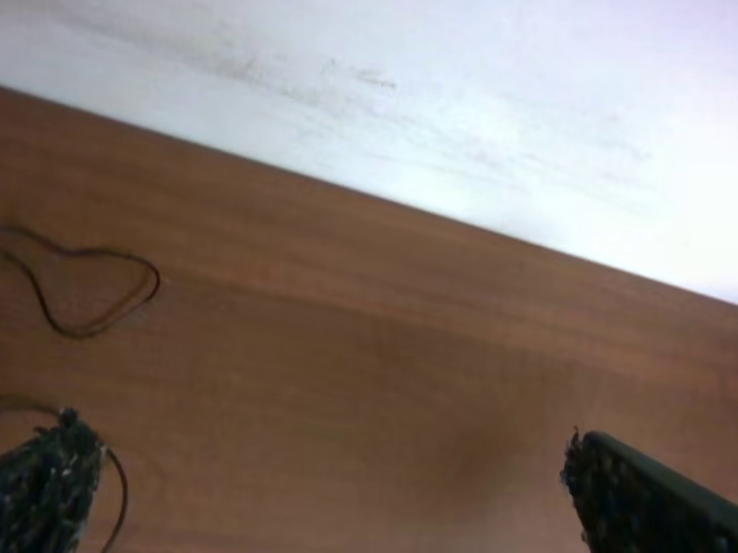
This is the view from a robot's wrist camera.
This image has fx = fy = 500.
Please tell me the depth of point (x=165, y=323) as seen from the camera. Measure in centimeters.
48 cm.

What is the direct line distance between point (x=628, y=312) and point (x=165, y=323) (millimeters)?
605 mm.

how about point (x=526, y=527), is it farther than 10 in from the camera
Yes.

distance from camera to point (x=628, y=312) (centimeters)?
71 cm.

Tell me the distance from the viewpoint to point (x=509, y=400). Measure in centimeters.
59 cm.

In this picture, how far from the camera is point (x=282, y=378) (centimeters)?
50 cm.

